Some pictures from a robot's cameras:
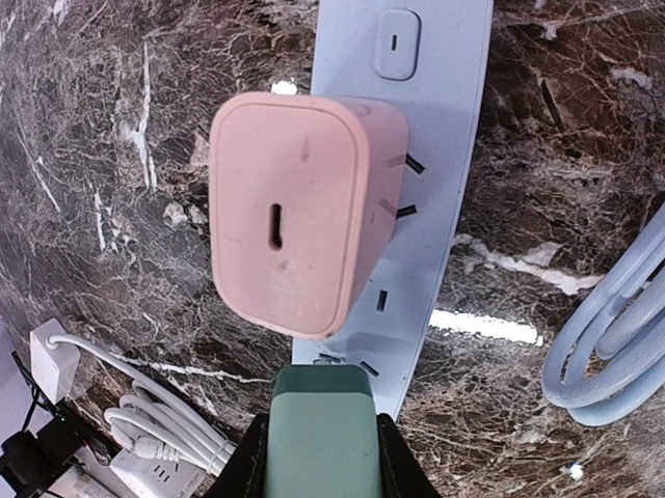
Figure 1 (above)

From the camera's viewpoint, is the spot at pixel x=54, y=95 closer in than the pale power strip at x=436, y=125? nope
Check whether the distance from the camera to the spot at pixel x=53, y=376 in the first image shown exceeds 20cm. yep
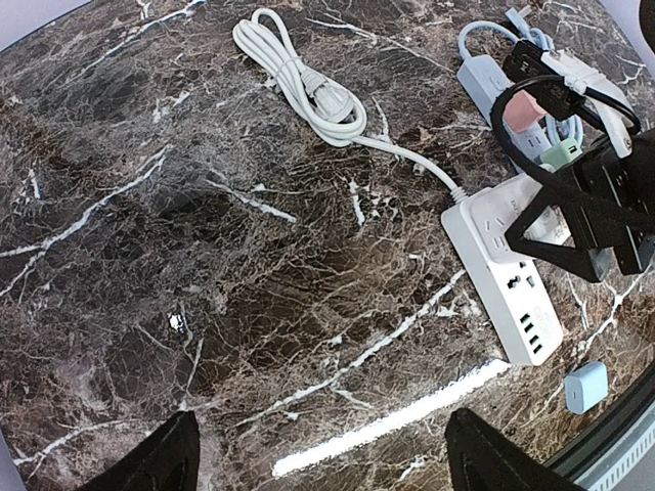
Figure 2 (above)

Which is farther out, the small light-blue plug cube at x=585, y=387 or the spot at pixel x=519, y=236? the small light-blue plug cube at x=585, y=387
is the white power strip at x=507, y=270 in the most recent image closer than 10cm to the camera nope
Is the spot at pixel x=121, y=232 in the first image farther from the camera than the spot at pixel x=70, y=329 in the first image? nope
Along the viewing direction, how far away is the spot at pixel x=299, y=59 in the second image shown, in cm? about 28.5cm
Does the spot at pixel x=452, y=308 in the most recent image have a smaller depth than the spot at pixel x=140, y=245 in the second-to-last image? nope
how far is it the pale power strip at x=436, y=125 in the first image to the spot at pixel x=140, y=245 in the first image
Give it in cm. about 16.4cm
